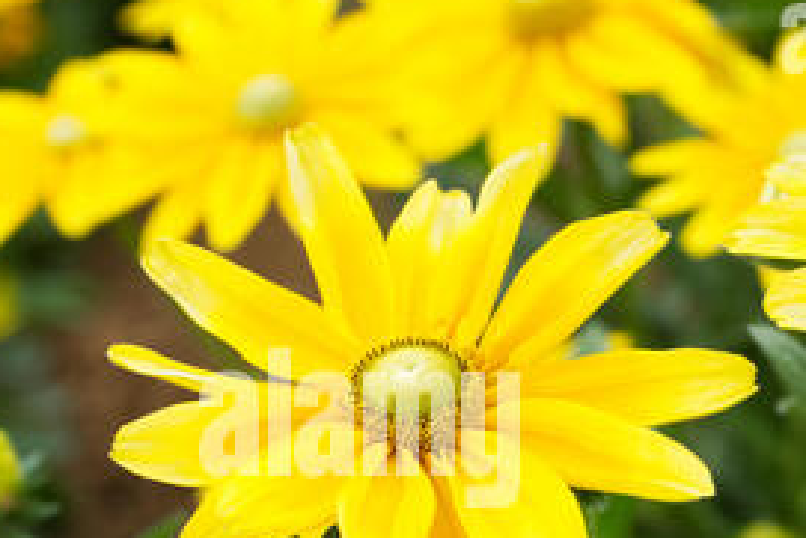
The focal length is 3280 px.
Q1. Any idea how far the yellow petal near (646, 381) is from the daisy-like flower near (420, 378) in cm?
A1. roughly 3.5 cm

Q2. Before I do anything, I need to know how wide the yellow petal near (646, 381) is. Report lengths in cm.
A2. roughly 1.1 cm

